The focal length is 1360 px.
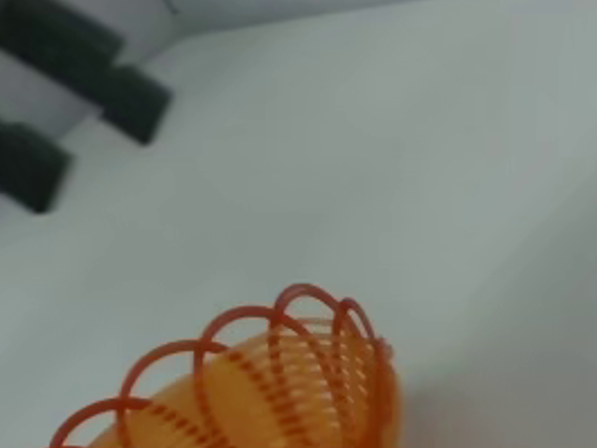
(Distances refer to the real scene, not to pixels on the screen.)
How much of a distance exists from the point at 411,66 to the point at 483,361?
26.5 cm

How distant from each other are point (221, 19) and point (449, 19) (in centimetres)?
25.7

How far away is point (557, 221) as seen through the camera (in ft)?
1.53

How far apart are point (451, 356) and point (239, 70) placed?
414mm

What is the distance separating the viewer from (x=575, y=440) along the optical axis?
369 mm

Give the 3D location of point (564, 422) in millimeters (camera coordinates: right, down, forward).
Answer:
(72, 54, 377)

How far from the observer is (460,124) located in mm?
574

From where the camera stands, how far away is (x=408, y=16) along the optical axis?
0.72m

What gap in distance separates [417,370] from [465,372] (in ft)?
0.07

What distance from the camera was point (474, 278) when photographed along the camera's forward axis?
0.47 m

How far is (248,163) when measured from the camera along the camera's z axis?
676mm

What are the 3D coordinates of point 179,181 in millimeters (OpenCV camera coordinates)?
(-62, -23, 713)

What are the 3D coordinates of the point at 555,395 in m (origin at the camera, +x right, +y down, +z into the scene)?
(0.072, 0.048, 0.390)

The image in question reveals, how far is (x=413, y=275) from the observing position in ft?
1.61

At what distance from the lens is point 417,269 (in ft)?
1.61

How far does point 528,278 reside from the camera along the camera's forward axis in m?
0.45

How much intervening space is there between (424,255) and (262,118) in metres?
0.24

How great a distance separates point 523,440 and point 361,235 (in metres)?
0.17
